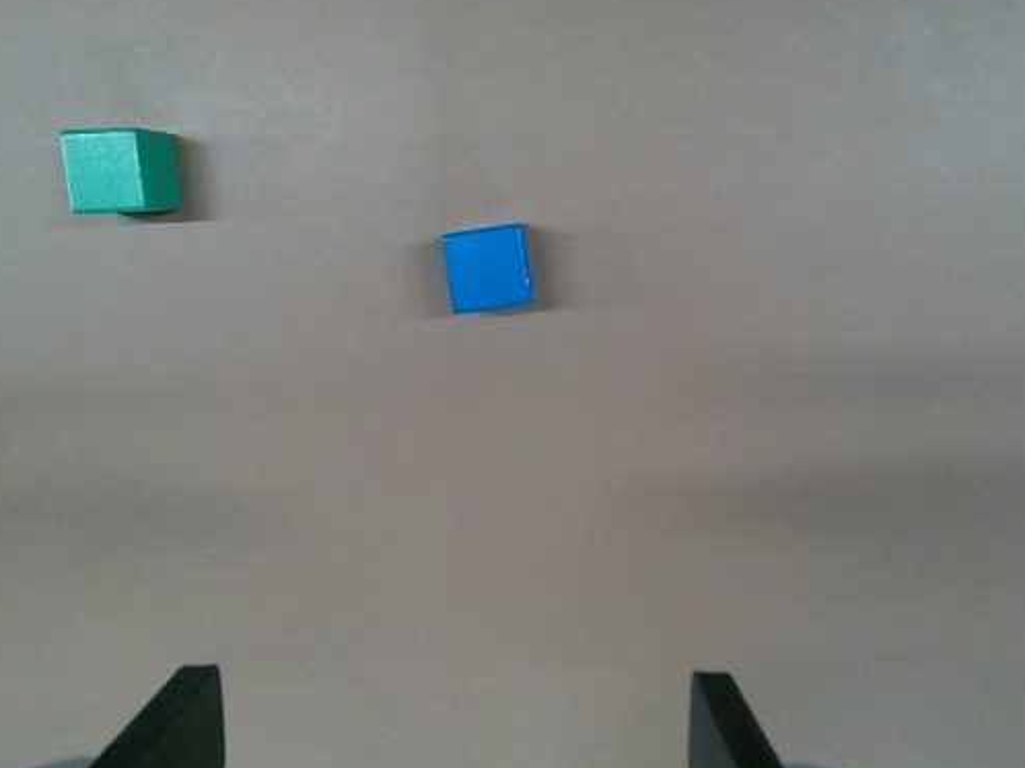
1. What's the grasp width for the blue block (centimeters)?
5.7 cm
2. What's the distance from my viewpoint to the blue block (centimeters)?
50.0 cm
3. Range to the green cube (centimeters)?
48.7 cm
